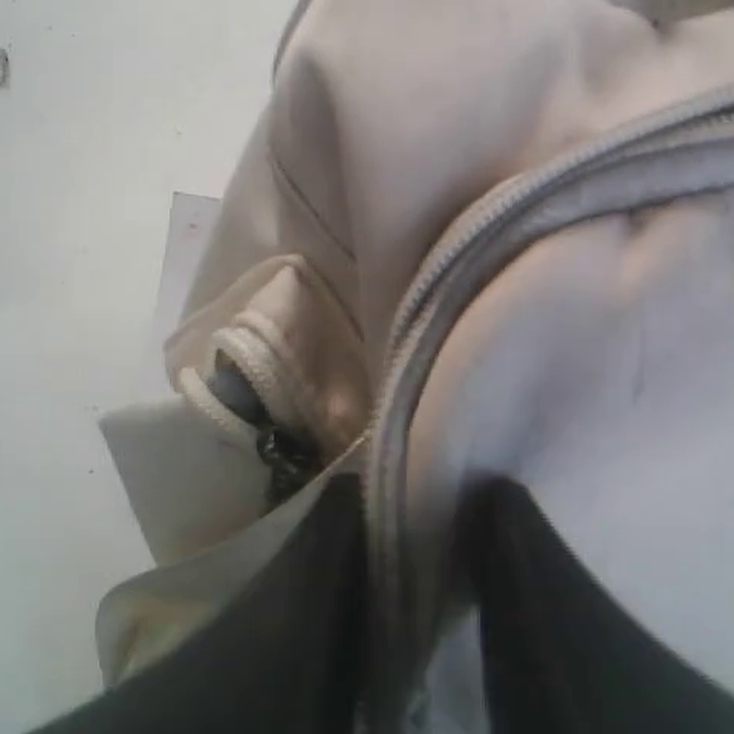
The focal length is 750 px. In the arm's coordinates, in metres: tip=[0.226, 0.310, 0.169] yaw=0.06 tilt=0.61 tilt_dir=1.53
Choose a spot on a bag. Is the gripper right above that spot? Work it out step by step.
Bag: at (561, 268)
Spot straight below the gripper: (426, 532)
Error right in the picture ≈ 0.018 m
Error up in the picture ≈ 0.038 m
Picture right, in the arm's axes = (cos(yaw), sin(yaw)) = (cos(0.06), sin(0.06)) = (0.998, 0.060)
Picture up, in the arm's axes = (-sin(yaw), cos(yaw)) = (-0.060, 0.998)
Move = error right * picture right + error up * picture up = 0.018 * (0.998, 0.060) + 0.038 * (-0.060, 0.998) = (0.016, 0.039) m
Goal = tip + move = (0.226, 0.310) + (0.016, 0.039) = (0.242, 0.349) m
Length of the move = sqrt(0.016^2 + 0.039^2) = 0.042 m
Lined up (within 0.02 m)? 0.042 >= 0.02, so no
